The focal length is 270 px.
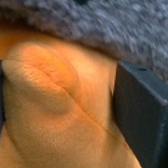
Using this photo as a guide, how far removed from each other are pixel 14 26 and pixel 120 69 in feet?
0.130

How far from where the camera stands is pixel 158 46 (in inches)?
5.04

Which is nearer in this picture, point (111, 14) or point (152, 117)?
point (152, 117)

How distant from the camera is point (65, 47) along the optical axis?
0.101m

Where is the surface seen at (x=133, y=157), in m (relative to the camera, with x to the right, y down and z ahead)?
(0.017, 0.026, 0.104)

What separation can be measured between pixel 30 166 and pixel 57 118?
1.9 centimetres

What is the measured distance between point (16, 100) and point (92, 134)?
2.8 centimetres

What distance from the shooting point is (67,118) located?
88mm

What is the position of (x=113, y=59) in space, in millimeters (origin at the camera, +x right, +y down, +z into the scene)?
(12, -11, 120)

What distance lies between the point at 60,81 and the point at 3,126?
0.086 feet

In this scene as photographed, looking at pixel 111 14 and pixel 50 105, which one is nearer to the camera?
pixel 50 105

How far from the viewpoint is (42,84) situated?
0.082m

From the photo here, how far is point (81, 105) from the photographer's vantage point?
0.089 m

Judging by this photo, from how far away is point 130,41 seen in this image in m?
0.118

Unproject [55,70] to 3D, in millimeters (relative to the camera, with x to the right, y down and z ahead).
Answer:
(-9, -4, 83)

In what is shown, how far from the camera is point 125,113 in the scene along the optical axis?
92mm

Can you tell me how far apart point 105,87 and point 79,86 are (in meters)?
0.012

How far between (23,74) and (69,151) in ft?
0.097

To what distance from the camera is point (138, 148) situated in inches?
3.34

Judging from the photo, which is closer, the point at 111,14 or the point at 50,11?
the point at 50,11

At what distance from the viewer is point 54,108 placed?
8.5cm
